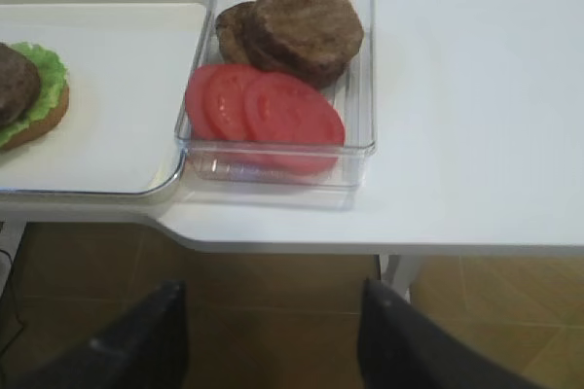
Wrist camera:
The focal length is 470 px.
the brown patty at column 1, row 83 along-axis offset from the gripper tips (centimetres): 26.8
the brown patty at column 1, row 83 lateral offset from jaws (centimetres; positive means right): -20.3
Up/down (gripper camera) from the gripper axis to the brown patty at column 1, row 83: up
